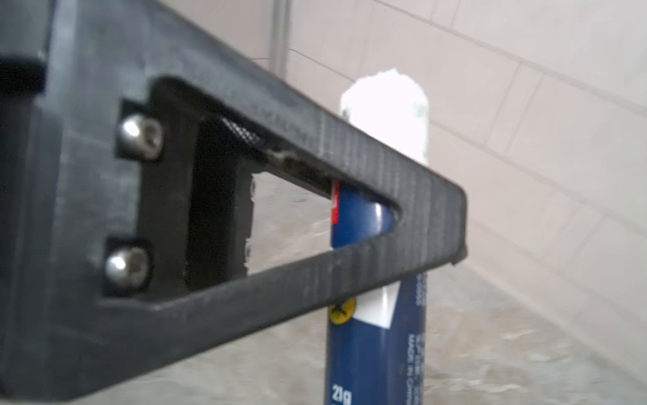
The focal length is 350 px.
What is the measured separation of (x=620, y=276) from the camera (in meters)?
0.481

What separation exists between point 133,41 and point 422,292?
72 millimetres

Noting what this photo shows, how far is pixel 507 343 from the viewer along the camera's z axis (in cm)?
48.3

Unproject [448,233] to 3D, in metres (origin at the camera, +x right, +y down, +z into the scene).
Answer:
(0.027, 0.006, 0.071)

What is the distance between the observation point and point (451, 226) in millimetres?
71

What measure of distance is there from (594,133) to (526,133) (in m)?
0.093

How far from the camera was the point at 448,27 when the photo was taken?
0.567m

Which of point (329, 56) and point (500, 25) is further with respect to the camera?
point (329, 56)

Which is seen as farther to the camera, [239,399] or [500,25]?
[500,25]

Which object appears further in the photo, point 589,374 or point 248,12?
point 248,12

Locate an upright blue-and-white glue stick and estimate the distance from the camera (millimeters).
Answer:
(374, 364), 74 millimeters

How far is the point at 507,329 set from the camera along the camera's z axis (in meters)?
0.503

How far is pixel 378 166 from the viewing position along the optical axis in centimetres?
7.0

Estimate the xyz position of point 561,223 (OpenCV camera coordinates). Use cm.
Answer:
(39.2, 3.3, 52.2)

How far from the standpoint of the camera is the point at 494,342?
1.575 feet

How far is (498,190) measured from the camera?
579 millimetres

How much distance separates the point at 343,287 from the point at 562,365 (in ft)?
1.890
